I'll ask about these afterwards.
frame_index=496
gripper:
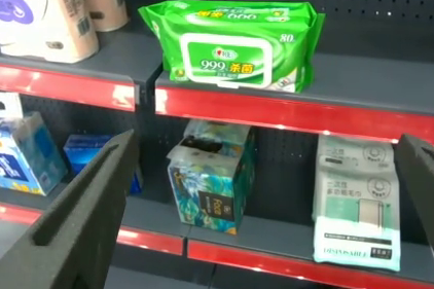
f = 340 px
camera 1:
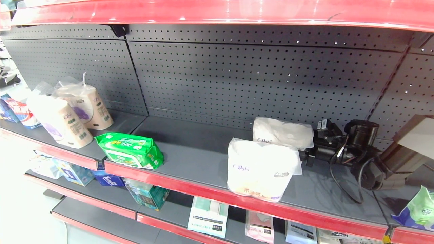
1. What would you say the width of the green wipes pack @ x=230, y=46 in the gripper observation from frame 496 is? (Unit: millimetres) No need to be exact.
106
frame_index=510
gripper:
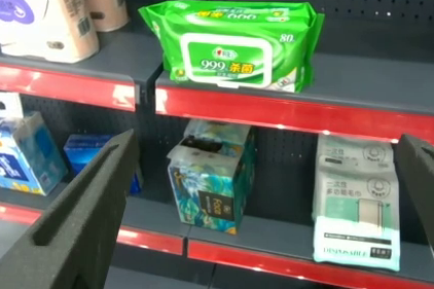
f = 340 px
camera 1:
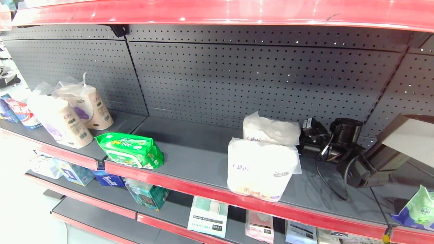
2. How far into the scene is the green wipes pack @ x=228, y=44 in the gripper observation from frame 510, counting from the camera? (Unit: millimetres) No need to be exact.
401
